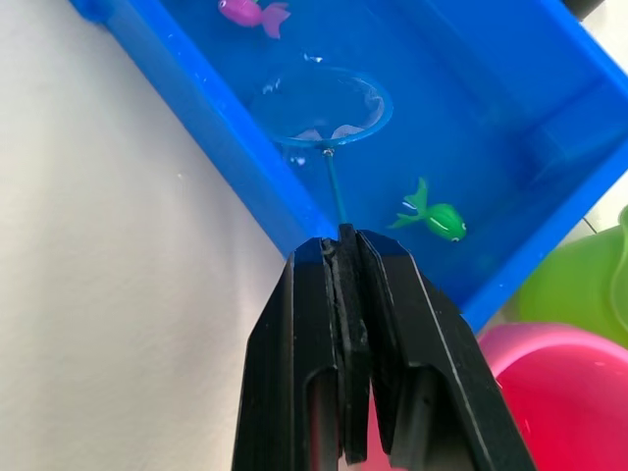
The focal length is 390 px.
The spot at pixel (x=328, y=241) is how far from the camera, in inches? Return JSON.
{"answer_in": 3.4}
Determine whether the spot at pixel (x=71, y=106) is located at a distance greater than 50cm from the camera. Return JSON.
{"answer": false}
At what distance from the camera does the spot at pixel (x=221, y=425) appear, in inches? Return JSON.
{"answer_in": 7.0}
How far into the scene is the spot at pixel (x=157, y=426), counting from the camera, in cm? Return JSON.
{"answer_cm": 17.1}
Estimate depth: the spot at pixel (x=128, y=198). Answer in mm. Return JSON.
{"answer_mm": 196}
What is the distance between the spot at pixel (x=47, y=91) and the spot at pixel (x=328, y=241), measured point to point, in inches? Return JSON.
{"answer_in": 7.8}
